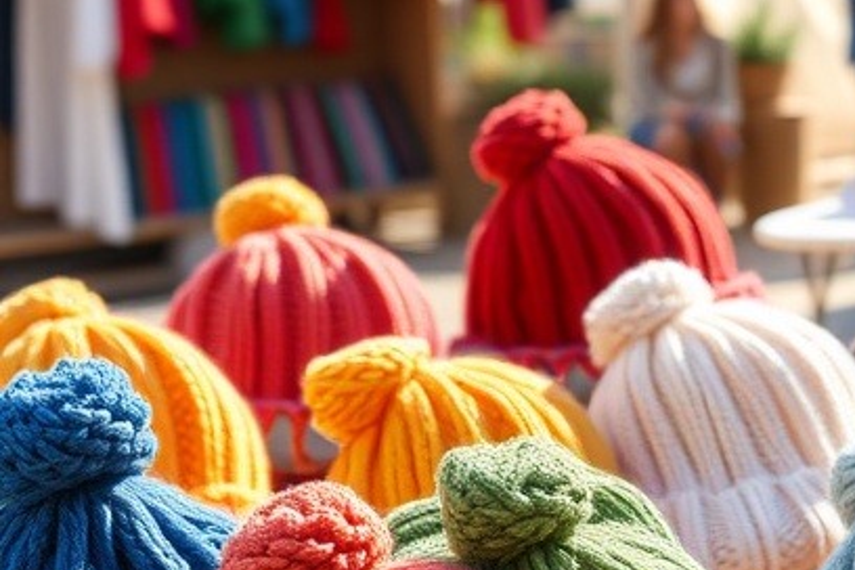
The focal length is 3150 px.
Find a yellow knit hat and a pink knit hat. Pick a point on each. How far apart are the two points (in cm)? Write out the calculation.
Yellow knit hat: at (430, 413), depth ~ 201.0 cm
Pink knit hat: at (292, 304), depth ~ 237.8 cm
Gap in the image plane ~ 14.2 cm
Depth gap = 237.8 - 201.0 = 36.8 cm
Straight-line distance = sqrt(gap in the image plane**2 + depth gap**2) = sqrt(14.2**2 + 36.8**2) = 39.4 cm
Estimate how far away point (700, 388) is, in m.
2.083
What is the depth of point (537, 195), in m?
2.417
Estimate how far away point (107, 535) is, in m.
1.729
